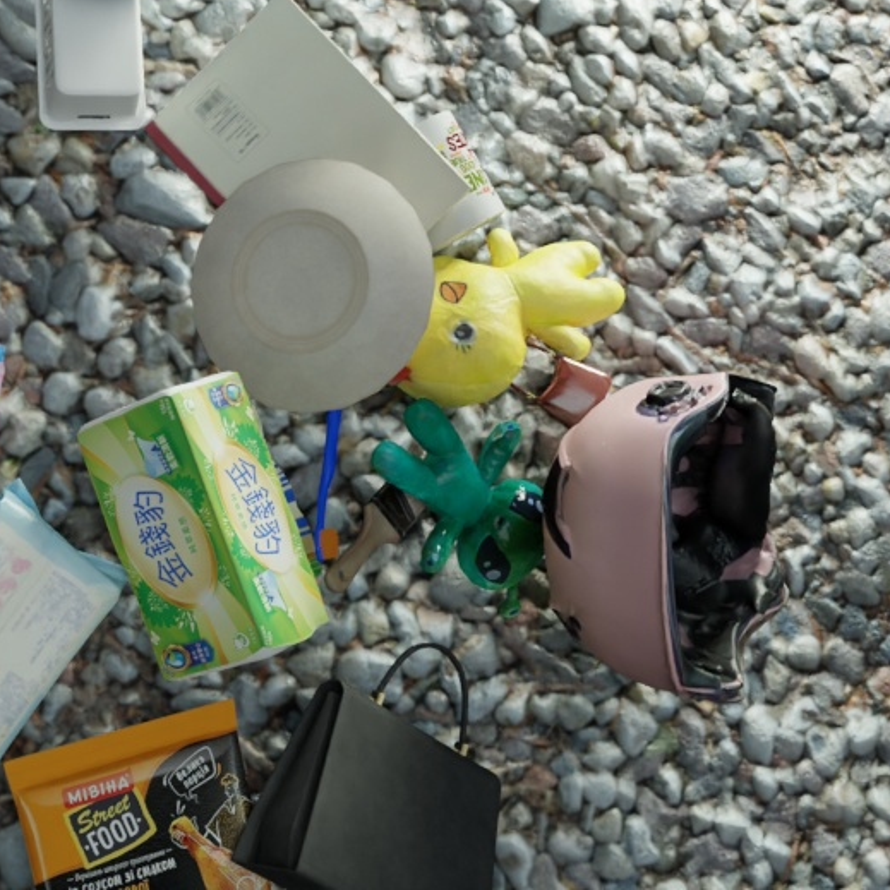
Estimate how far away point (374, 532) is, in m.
1.16
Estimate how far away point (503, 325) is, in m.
1.14
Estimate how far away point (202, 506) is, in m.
1.06
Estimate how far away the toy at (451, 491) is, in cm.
116.5
